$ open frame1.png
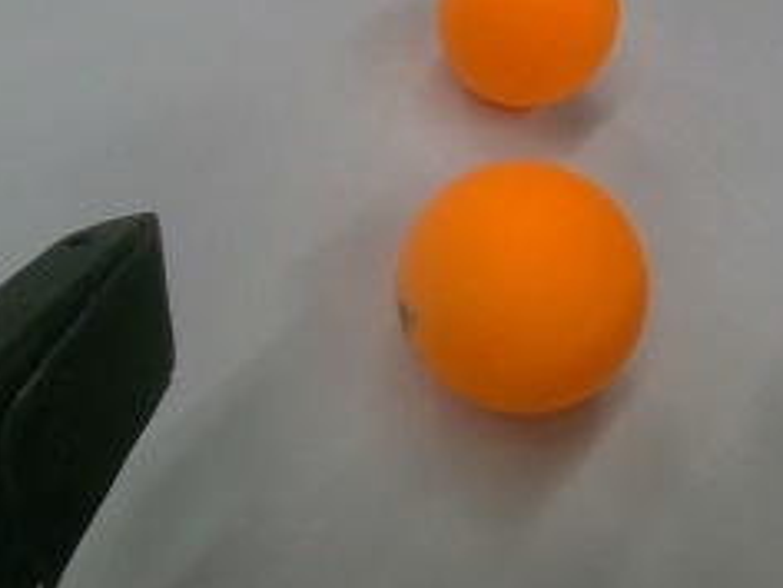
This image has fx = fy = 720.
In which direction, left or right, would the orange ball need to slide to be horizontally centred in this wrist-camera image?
left
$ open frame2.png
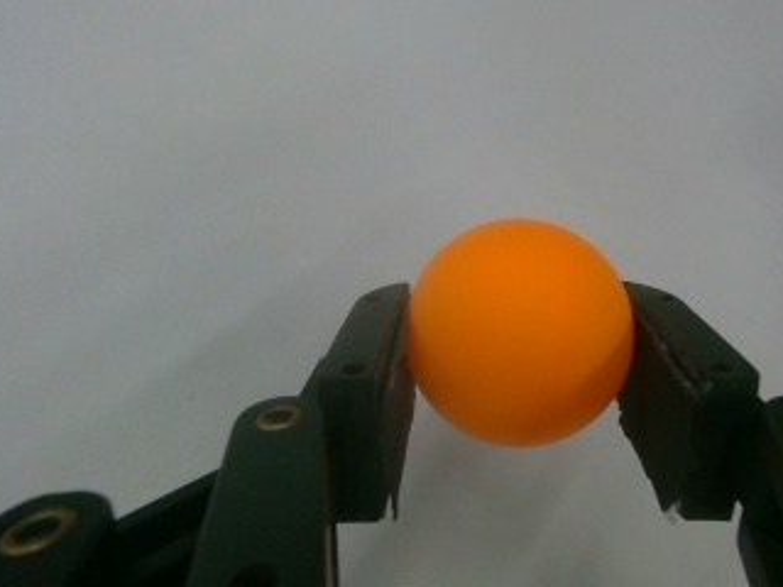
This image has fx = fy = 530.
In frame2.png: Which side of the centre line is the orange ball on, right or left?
right
